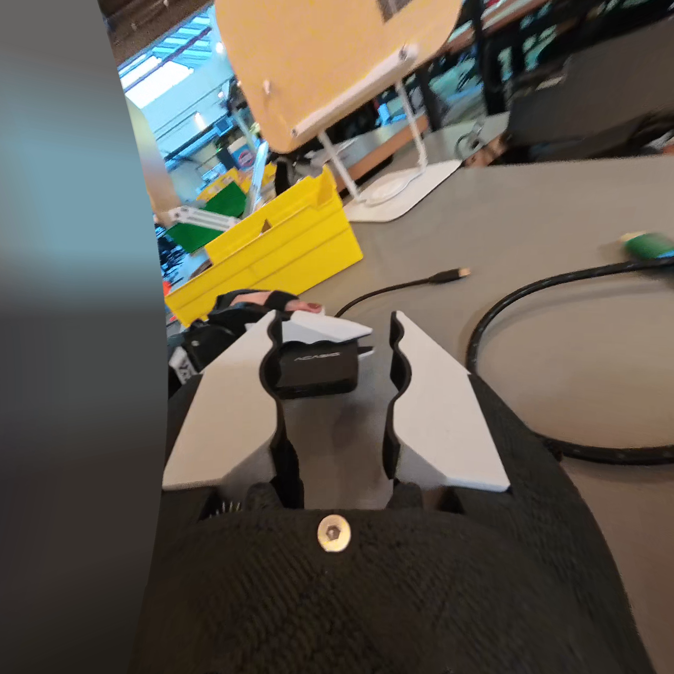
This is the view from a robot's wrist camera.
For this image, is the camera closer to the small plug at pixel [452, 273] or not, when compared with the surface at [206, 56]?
Yes
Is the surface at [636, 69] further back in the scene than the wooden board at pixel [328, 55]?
No
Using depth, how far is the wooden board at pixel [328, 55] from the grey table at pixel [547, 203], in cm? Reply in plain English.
Measured in 3D, the distance from the wooden board at pixel [328, 55] to the grey table at pixel [547, 203] is 38.1 cm.
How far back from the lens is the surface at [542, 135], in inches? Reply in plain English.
Measured from the camera, the surface at [542, 135] is 16.3 in away.
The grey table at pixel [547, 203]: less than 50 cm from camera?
Yes
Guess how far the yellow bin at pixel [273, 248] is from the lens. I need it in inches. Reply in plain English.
The yellow bin at pixel [273, 248] is at a depth of 14.5 in.
